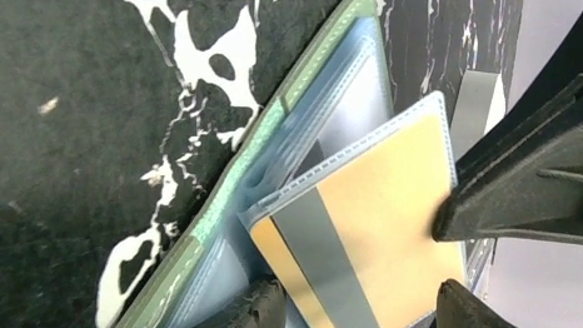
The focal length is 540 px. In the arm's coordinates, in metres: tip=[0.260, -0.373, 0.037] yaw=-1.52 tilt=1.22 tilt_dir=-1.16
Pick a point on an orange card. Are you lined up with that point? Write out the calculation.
Orange card: at (378, 232)
Going straight down, the gripper lands at: (338, 283)
Error right in the image ≈ 0.009 m
Error up in the image ≈ 0.014 m
Image right, in the arm's axes = (cos(yaw), sin(yaw)) = (cos(-1.52), sin(-1.52)) = (0.051, -0.999)
Image up, in the arm's axes = (-sin(yaw), cos(yaw)) = (0.999, 0.051)
Move = error right × image right + error up × image up = 0.009 × (0.051, -0.999) + 0.014 × (0.999, 0.051) = (0.014, -0.008) m
Target = tip + move = (0.260, -0.373) + (0.014, -0.008) = (0.274, -0.381) m
Distance to move = √(0.014² + (-0.008)²) = 0.016 m
Lined up (within 0.02 m)? 0.016 < 0.02, so yes
